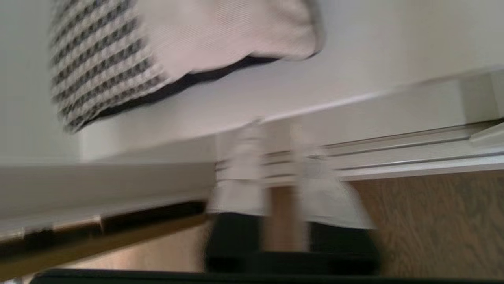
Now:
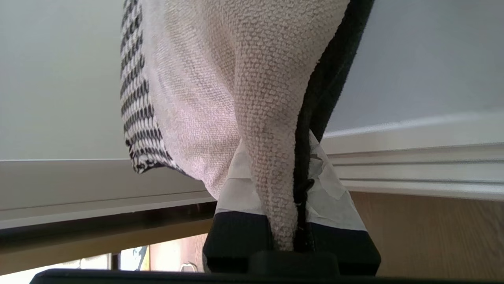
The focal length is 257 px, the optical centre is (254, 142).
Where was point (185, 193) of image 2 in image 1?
[112, 199]
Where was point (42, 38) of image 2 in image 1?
out of view
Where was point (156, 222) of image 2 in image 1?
[69, 240]
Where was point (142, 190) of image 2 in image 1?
[61, 198]
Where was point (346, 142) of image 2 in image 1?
[268, 143]
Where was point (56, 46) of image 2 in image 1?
out of view
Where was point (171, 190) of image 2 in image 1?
[96, 197]
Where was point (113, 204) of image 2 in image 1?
[21, 217]
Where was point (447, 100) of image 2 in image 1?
[344, 106]
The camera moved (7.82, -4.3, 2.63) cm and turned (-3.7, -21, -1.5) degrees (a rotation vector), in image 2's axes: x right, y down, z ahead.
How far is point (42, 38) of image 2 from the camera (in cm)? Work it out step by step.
In image 1: out of view, so can't triangulate
Depth by eye ≈ 47.5 cm
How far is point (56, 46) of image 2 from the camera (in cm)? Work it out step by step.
In image 1: out of view, so can't triangulate
Depth by eye ≈ 48.9 cm
